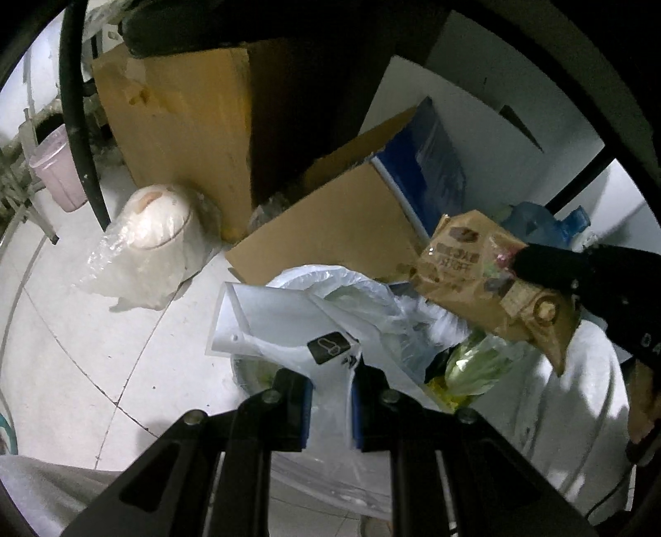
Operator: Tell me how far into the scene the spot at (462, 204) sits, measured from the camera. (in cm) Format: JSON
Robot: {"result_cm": 35.8}
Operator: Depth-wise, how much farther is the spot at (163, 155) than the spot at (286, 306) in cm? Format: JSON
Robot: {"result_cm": 27.1}
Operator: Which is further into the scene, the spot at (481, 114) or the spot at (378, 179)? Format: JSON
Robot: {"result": "spot at (481, 114)"}
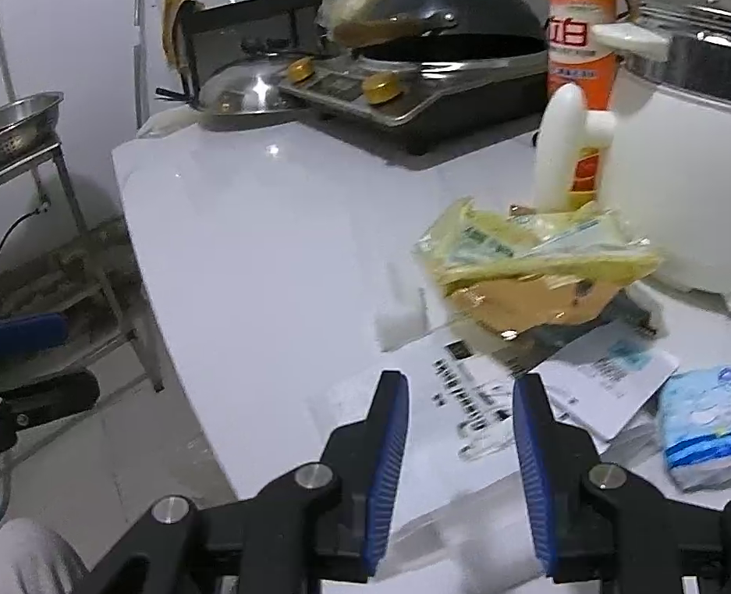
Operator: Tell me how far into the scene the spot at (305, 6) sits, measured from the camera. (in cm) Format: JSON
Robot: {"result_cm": 104.7}
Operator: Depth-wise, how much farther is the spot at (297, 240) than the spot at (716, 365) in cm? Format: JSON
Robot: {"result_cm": 18.5}
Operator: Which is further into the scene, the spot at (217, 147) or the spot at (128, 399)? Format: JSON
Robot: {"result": "spot at (128, 399)"}
